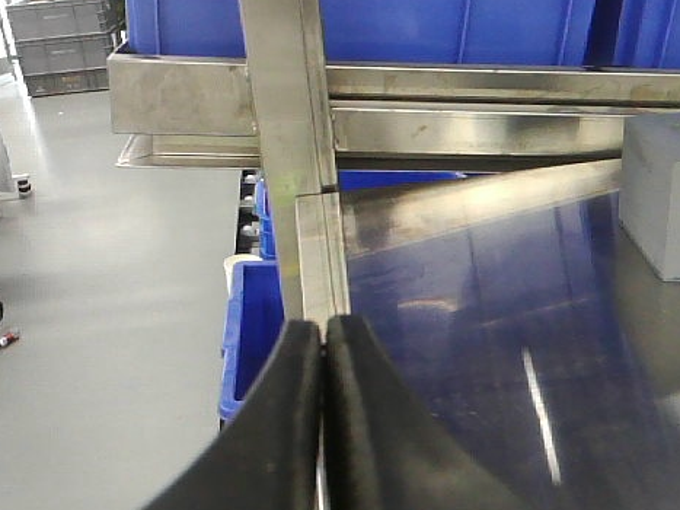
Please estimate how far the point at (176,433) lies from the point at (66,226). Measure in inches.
About 49.3 inches apart.

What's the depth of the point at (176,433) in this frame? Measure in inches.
The point at (176,433) sits about 62.3 inches away.

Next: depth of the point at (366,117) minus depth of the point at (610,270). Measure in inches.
By about 6.0 inches.

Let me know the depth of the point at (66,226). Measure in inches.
Close to 100.6 inches.

